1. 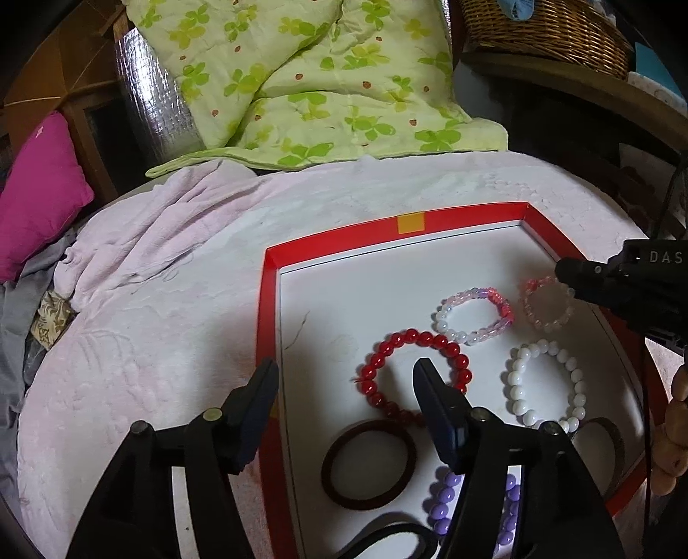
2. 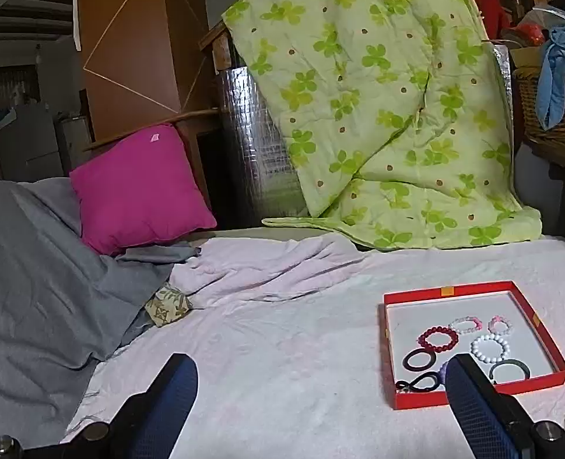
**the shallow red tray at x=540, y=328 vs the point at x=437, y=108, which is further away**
The point at x=437, y=108.

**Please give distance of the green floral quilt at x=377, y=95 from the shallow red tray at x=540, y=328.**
~820mm.

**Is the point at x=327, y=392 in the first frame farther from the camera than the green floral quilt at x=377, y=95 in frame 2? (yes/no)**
No.

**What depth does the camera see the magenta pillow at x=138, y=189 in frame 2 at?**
~945mm.

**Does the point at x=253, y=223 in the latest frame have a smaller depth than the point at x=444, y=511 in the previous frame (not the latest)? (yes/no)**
No.

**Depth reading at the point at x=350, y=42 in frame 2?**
~1012mm.

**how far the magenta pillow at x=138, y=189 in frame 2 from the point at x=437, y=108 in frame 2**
~937mm.

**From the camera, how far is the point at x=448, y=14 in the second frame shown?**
~903mm.

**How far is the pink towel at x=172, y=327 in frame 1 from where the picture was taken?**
~213mm.

